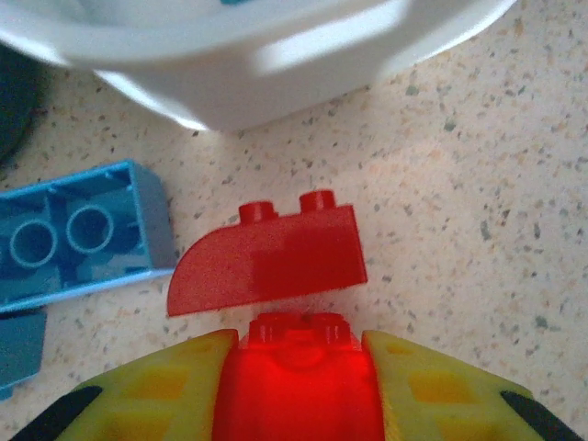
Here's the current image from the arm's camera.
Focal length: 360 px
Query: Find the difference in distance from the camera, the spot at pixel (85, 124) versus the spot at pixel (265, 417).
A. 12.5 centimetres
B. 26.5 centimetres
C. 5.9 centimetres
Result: C
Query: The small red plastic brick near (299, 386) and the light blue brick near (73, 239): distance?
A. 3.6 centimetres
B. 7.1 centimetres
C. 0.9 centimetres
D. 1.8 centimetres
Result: B
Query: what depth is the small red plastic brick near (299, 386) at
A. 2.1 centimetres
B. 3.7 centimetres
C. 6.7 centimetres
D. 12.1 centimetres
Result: C
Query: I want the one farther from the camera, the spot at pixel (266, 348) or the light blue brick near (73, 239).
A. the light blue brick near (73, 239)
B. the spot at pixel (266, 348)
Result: A
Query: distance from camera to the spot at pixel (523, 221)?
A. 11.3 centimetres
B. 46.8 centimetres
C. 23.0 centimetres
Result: A
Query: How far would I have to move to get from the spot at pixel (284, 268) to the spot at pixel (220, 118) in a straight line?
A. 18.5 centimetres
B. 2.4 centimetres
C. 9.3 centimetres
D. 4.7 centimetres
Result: D
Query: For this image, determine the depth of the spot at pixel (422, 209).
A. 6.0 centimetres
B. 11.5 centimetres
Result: B
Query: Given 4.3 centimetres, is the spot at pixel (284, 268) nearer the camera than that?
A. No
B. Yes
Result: A
